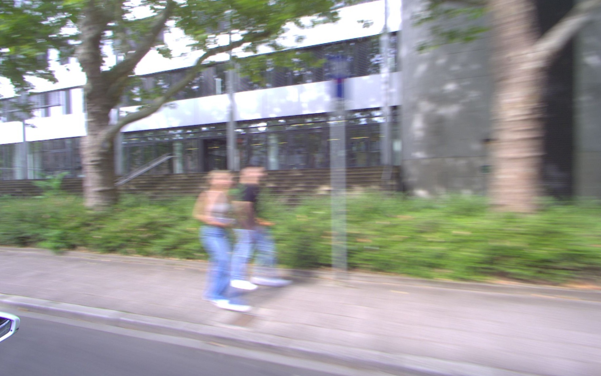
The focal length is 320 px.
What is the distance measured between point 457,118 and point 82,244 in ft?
39.0

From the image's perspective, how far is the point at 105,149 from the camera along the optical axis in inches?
303

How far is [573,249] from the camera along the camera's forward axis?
3.92 m

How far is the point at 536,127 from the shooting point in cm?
449

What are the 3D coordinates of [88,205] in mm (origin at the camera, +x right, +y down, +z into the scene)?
(-4938, 401, 7569)

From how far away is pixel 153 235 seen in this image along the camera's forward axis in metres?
6.75

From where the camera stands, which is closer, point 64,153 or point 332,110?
point 332,110

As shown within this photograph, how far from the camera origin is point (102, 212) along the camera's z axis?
7580 millimetres

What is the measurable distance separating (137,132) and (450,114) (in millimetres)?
20917

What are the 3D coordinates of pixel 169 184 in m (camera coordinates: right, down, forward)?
(-6.26, -0.14, 15.51)

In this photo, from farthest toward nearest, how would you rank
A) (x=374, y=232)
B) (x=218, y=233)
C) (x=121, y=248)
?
(x=121, y=248)
(x=374, y=232)
(x=218, y=233)

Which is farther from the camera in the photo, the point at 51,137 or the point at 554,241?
the point at 51,137

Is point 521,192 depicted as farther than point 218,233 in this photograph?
Yes

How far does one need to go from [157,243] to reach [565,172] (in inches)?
486

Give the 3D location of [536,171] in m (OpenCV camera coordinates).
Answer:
(3.44, -0.24, 4.63)

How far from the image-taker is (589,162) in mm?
10250

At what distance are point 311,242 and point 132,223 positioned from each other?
4.09 m

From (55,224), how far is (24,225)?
0.77 metres

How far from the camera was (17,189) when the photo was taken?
19.5m

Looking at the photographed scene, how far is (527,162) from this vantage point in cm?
456

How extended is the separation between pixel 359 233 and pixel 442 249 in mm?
1314

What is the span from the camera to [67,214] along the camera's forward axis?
7.27 metres

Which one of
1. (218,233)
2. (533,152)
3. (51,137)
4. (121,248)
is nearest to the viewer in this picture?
(218,233)
